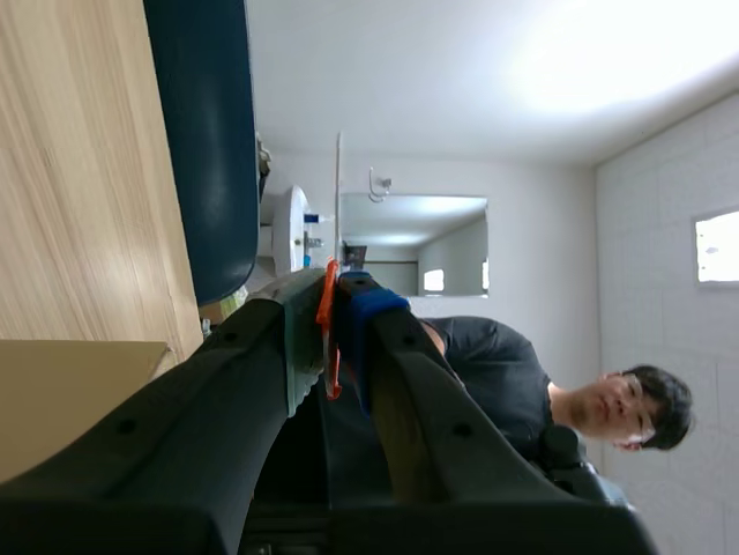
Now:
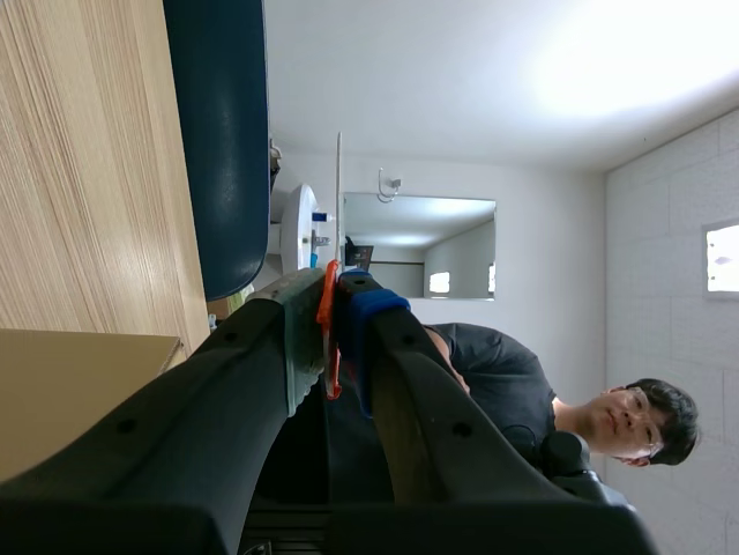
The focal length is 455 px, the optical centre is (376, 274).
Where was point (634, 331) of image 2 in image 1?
[628, 323]
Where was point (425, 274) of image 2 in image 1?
[419, 273]
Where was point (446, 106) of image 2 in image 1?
[434, 105]
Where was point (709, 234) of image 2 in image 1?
[698, 224]
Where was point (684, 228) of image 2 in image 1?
[674, 219]
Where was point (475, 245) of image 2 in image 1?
[468, 242]
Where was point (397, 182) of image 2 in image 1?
[388, 181]
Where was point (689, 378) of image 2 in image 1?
[683, 368]
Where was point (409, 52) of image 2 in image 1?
[396, 51]
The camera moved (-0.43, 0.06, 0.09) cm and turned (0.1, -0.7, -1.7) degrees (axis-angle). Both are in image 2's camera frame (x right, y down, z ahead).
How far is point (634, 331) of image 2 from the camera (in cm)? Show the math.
Same point in image 1: (628, 323)
Lens distortion: small
Without the rotation = (628, 323) rotated by (-0.1, 0.7, 1.7) degrees = (634, 332)
Parallax in y = 332 − 331 = 1 px, too small to triangulate
Depth by eye ≈ 246.2 cm
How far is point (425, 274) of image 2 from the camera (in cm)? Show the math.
Same point in image 1: (419, 273)
Lens distortion: small
Without the rotation = (419, 273) rotated by (-0.1, 0.7, 1.7) degrees = (425, 275)
Parallax in y = 275 − 274 = 1 px, too small to triangulate
Depth by eye ≈ 319.3 cm
